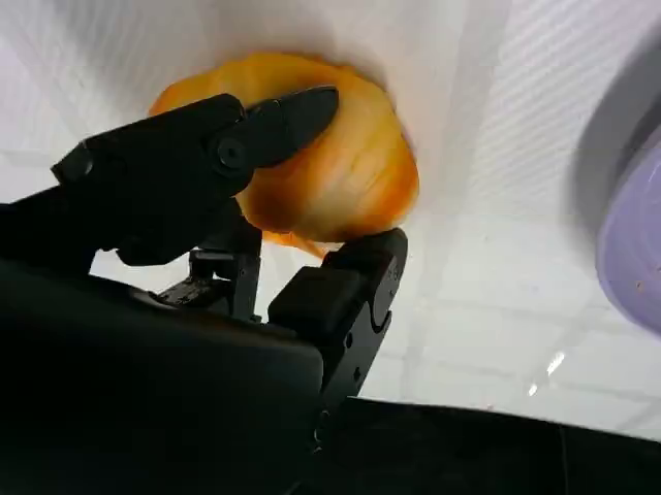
Prompt: distance from the bread at column 331, row 170 to point column 638, row 67 (millimeters)? Answer in JSON.
Response: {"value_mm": 95}

Prompt: distance from point column 436, row 317 to point column 432, row 255 (millimeters)? Answer in JSON.
Response: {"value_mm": 64}

Prompt: distance from point column 314, row 75 to point column 466, row 261 (millimeters)? Answer in JSON.
Response: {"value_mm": 126}

Prompt: distance from point column 658, row 252 to point column 475, row 326 (millimeters)? Answer in JSON.
Response: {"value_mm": 114}

